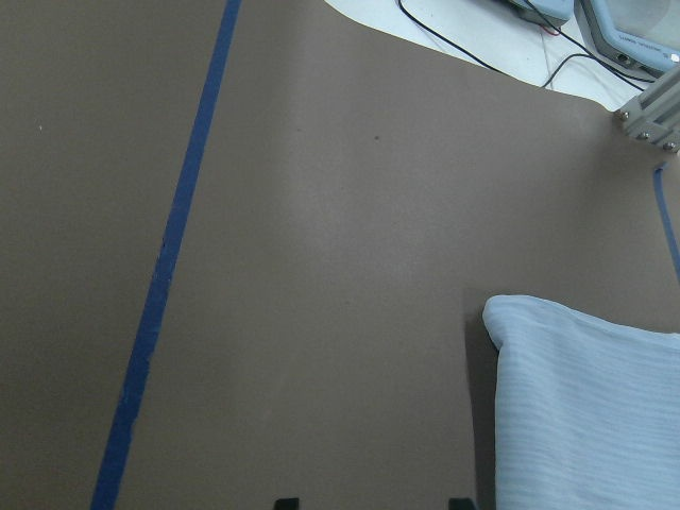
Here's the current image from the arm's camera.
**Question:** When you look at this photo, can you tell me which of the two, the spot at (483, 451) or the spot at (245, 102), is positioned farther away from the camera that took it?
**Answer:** the spot at (245, 102)

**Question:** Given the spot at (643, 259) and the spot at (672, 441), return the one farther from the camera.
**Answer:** the spot at (643, 259)

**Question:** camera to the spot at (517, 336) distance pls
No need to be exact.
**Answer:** 31 centimeters

